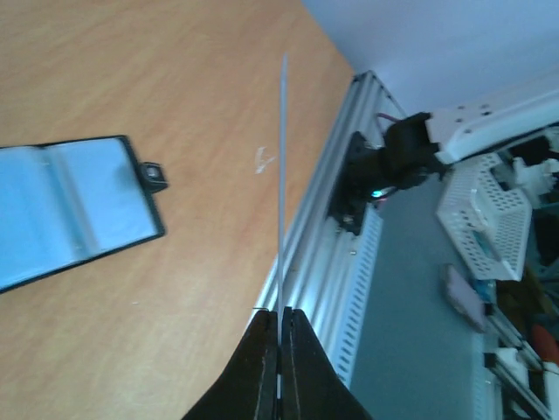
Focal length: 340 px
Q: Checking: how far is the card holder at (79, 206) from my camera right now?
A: about 27.6 cm
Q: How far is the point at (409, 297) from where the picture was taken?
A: about 57.5 cm
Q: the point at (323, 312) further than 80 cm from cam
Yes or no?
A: no
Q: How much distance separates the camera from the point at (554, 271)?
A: about 307.4 cm
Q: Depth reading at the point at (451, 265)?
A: about 68.3 cm
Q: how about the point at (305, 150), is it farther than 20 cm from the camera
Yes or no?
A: yes
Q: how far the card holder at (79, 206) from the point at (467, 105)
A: about 44.4 cm
